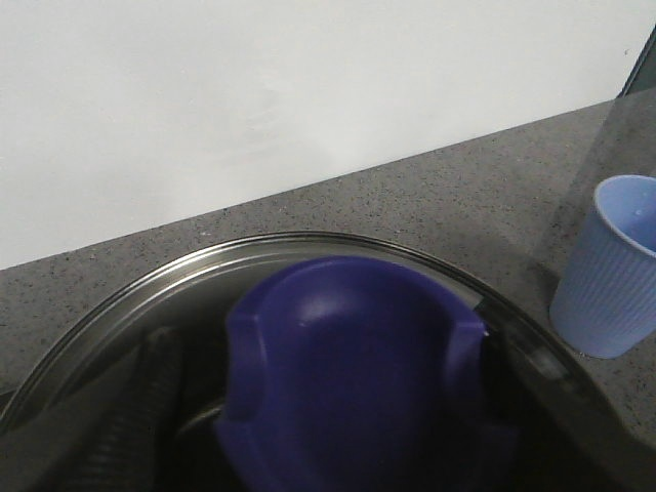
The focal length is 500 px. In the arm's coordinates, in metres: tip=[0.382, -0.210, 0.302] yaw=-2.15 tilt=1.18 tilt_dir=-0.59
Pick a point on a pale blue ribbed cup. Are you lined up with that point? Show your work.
Pale blue ribbed cup: pixel (602, 312)
Going straight down, the gripper lands at: (326, 369)
Offset right in the picture: about 0.180 m
Offset up in the picture: about 0.133 m
Picture right, in the arm's axes = (cos(yaw), sin(yaw)) = (cos(-2.15), sin(-2.15)) = (-0.547, -0.837)
Picture up, in the arm's axes = (-sin(yaw), cos(yaw)) = (0.837, -0.547)
Move = offset right * picture right + offset up * picture up = 0.180 * (-0.547, -0.837) + 0.133 * (0.837, -0.547) = (0.013, -0.223) m
Target = tip + move = (0.382, -0.210) + (0.013, -0.223) = (0.395, -0.433) m
Length of the move = sqrt(0.013^2 + (-0.223)^2) = 0.223 m
Lined up (within 0.02 m)? 0.223 >= 0.02, so no
